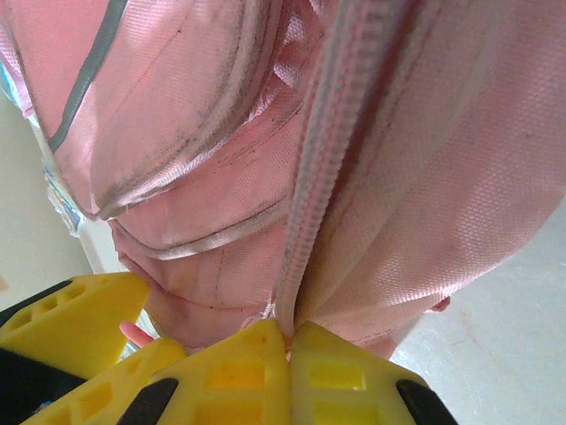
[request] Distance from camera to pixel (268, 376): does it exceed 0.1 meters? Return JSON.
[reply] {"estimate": false}
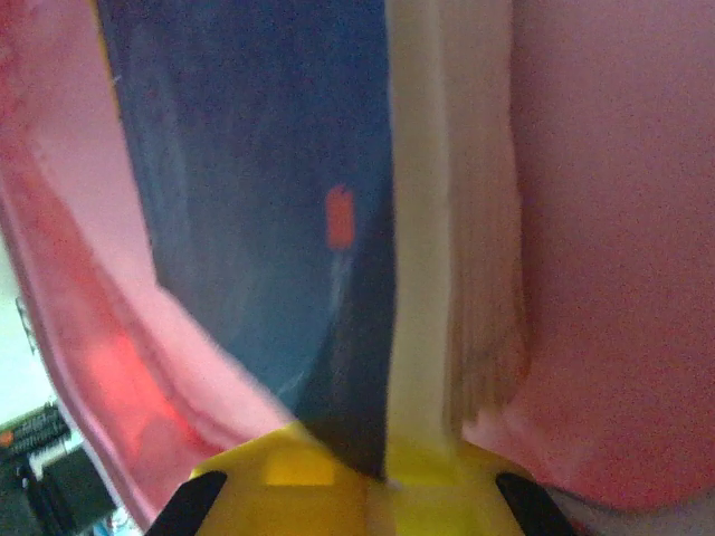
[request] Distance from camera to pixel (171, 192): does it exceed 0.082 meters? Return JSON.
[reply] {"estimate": true}
